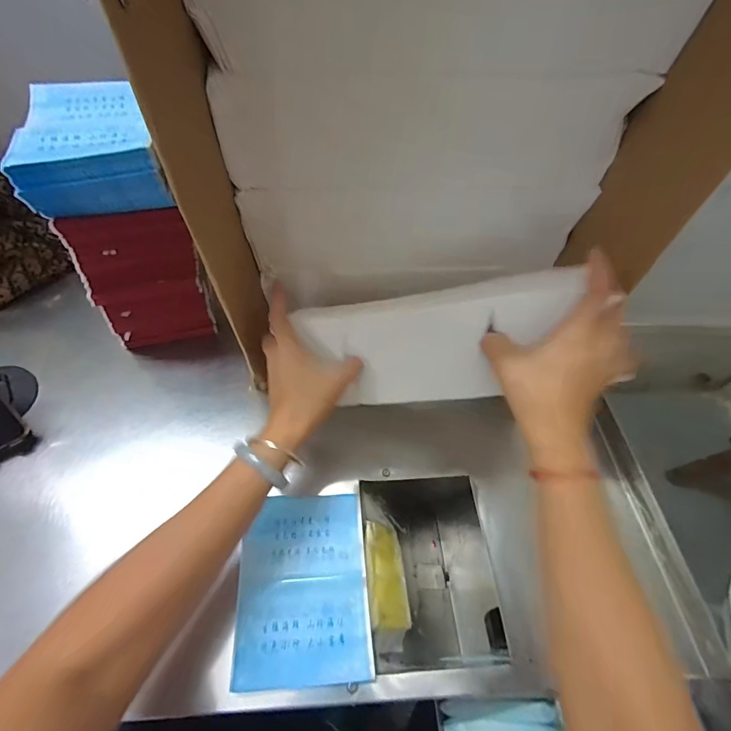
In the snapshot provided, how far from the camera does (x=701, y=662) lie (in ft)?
1.172

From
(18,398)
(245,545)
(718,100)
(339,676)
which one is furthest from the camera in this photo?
(18,398)

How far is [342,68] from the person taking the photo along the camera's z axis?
1.099ft

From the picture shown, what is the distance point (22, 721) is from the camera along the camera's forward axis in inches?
7.62

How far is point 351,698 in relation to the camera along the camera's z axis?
0.325 metres

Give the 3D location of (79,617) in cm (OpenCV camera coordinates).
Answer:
(-18.3, 16.1, 23.1)

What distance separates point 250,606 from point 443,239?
0.416 metres

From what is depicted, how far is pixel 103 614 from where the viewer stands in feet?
0.768

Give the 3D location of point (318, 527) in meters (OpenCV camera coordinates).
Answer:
(-0.050, 0.173, 0.401)

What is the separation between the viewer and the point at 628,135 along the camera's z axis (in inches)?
14.37

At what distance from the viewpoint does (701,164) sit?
11.60 inches

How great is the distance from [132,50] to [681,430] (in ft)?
5.704

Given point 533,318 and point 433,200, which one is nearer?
point 533,318

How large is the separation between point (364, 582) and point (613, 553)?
0.218 meters

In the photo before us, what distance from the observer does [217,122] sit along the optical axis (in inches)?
12.84

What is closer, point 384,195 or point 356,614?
point 356,614

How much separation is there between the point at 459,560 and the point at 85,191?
0.615 m

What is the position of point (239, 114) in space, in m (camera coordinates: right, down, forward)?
(-0.107, -0.212, 0.327)

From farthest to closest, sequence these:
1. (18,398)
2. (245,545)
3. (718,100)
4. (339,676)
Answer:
(18,398) → (245,545) → (339,676) → (718,100)

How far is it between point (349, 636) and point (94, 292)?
0.459 metres

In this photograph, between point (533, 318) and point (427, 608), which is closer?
point (533, 318)

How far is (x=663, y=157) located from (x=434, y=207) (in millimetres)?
187

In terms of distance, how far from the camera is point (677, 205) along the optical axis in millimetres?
311
